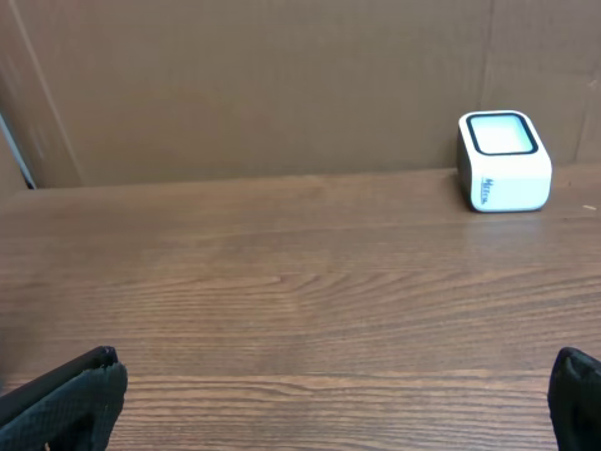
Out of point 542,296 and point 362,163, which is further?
point 362,163

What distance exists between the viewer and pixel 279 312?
362mm

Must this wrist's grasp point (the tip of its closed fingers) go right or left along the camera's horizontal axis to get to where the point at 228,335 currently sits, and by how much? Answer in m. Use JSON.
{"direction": "left", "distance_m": 0.064}

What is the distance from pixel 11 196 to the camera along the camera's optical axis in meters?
0.670

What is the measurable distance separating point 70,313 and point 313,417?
0.855 ft

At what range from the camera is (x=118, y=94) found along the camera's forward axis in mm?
622

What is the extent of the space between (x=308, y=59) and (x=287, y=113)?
0.269ft

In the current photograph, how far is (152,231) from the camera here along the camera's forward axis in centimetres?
51.7

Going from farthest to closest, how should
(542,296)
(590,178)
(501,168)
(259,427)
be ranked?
1. (590,178)
2. (501,168)
3. (542,296)
4. (259,427)

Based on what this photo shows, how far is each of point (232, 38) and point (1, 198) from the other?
448 millimetres

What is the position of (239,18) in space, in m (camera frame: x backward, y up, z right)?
(-0.541, 0.274, -0.080)

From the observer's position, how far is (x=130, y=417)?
11.26 inches

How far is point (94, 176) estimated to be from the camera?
2.303 ft

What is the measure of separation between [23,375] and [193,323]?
0.439 ft

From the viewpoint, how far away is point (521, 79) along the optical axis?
52.9cm

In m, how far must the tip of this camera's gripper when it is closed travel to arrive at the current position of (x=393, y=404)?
0.205

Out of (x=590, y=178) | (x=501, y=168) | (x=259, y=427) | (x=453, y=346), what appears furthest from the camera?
(x=590, y=178)

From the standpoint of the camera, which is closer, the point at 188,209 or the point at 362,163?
the point at 188,209

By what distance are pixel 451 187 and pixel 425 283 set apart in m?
0.216

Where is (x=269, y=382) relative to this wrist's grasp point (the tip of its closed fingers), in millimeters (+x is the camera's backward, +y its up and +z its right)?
(-203, -81, -26)

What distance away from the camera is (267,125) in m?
0.613

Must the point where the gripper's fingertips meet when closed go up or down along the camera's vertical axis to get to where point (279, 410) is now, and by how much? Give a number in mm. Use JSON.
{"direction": "down", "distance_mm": 92}

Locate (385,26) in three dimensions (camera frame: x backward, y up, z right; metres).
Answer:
(-0.520, 0.257, 0.110)

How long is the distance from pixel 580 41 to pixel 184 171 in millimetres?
590

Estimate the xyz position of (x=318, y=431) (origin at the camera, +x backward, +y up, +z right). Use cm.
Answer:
(-26.1, -13.3, 1.2)

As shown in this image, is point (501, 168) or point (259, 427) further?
point (501, 168)

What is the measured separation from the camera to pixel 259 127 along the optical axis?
0.616m
